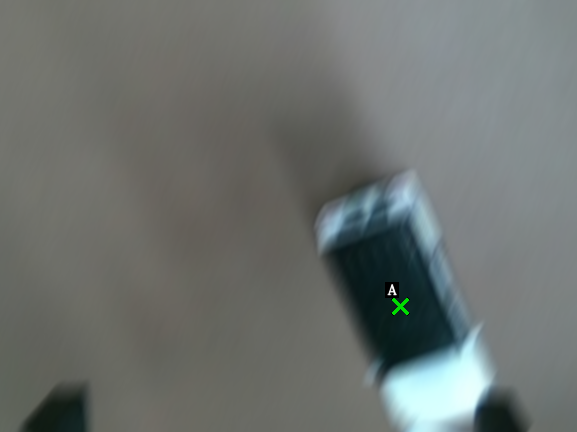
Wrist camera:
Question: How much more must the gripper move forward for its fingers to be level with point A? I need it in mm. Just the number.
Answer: 131

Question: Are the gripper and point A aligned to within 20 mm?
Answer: no

